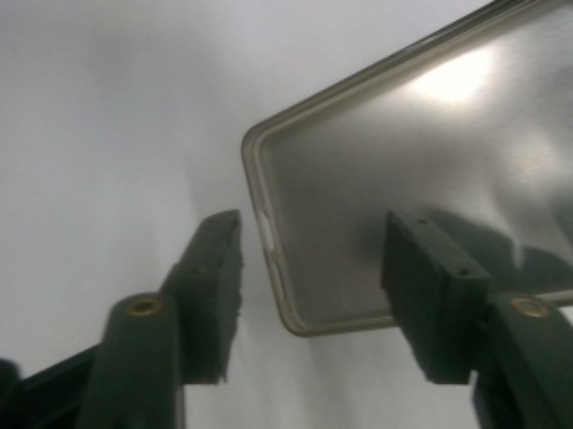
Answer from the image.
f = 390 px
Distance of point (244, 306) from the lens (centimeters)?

Roughly 17.0 cm from the viewpoint.

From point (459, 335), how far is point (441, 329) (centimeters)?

Best guess: 0.3 cm.

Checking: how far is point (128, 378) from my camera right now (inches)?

1.9 in, roughly.

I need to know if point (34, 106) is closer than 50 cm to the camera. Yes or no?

Yes.

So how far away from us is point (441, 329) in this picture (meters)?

0.075 m, roughly.

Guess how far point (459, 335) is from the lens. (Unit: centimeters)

Point (459, 335) sits about 7.4 cm away.

